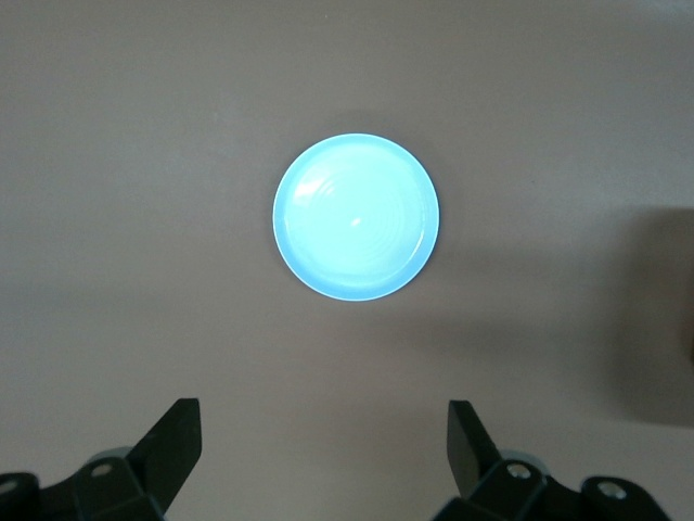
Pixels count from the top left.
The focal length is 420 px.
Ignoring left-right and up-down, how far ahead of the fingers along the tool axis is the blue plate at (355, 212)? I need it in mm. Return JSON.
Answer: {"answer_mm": 327}
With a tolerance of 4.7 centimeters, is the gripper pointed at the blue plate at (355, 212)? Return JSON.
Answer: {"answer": false}
